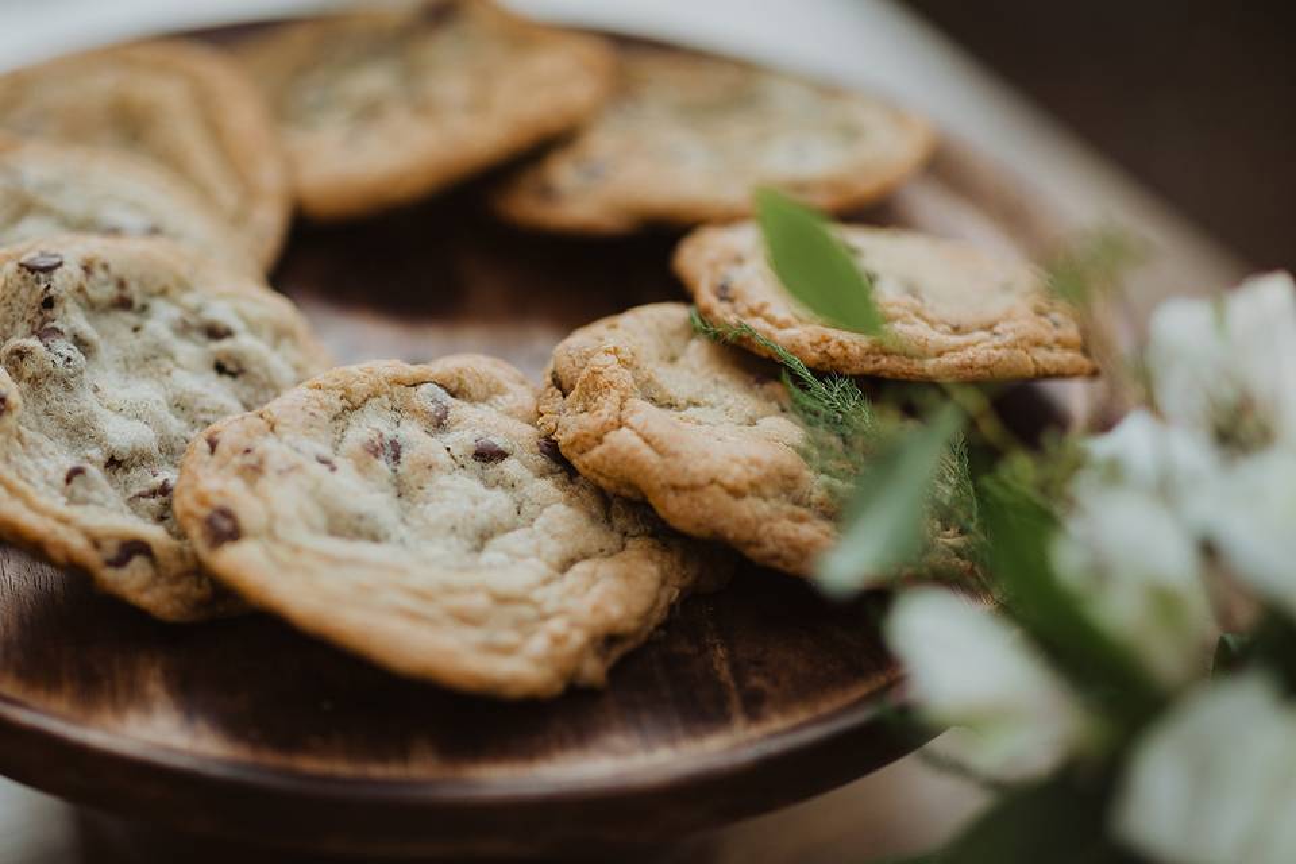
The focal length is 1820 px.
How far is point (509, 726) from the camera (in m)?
0.29
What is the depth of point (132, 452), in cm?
31.6
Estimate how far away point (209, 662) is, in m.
0.30
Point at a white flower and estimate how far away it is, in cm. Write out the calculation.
Pixel: (983, 685)
Opposite edges: (899, 598), (1060, 763)
Apparent span = √((1060 − 899)² + (763 − 598)²) = 231 px
Actual span ≈ 3.0 cm
Distance = focal length × actual span ÷ apparent span = 1820 × 3.0 ÷ 231 = 23.6 cm
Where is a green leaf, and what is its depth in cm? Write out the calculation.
Pixel: (1059, 608)
Opposite edges: (983, 478), (1137, 729)
Apparent span = √((1137 − 983)² + (729 − 478)²) = 294 px
Actual span ≈ 4.0 cm
Distance = focal length × actual span ÷ apparent span = 1820 × 4.0 ÷ 294 = 24.8 cm
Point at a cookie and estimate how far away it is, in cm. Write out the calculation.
Pixel: (431, 531)
Opposite edges: (188, 454), (722, 575)
Apparent span = √((722 − 188)² + (575 − 454)²) = 548 px
Actual span ≈ 9.1 cm
Distance = focal length × actual span ÷ apparent span = 1820 × 9.1 ÷ 548 = 30.2 cm
